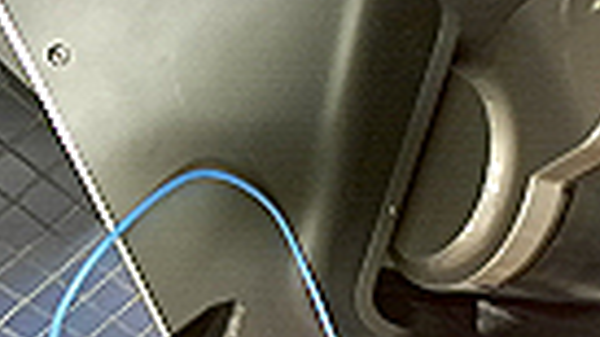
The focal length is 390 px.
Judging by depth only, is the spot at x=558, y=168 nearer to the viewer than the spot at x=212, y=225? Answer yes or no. yes
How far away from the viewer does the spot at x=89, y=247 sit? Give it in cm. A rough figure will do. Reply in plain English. The spot at x=89, y=247 appears at a camera distance of 52 cm.
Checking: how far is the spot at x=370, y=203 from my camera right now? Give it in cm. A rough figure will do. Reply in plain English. The camera sees the spot at x=370, y=203 at a depth of 23 cm.
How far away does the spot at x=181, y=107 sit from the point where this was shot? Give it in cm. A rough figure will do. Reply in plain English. The z-distance from the camera to the spot at x=181, y=107 is 21 cm.
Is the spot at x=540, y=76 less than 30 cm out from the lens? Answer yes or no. yes
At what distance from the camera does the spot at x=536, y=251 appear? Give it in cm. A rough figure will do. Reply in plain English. The distance from the camera to the spot at x=536, y=251 comes out to 17 cm.
